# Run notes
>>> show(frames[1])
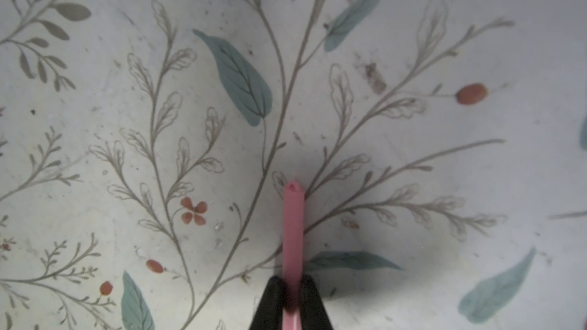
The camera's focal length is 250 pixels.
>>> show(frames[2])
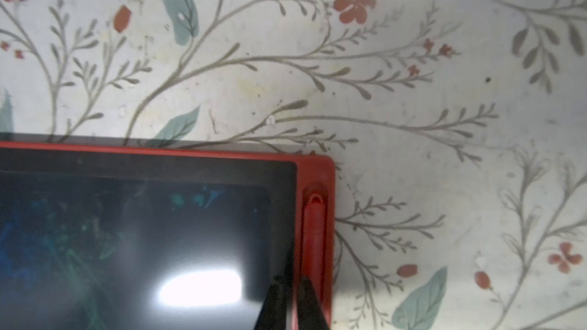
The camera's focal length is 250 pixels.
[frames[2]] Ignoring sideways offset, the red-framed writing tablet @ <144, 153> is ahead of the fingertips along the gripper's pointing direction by 1 in.
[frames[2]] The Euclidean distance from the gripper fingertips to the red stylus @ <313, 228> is 1 in.
